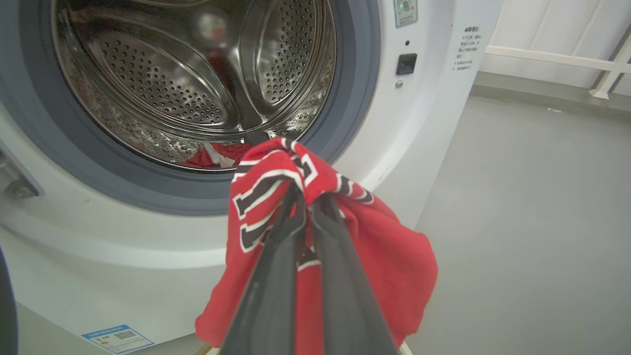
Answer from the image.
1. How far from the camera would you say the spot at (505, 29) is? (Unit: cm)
137.2 cm
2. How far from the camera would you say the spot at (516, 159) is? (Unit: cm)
89.9 cm
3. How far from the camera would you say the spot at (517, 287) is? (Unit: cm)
53.9 cm
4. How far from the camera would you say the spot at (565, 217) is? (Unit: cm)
68.1 cm
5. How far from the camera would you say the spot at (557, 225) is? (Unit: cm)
66.1 cm
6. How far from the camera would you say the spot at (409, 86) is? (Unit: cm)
29.5 cm
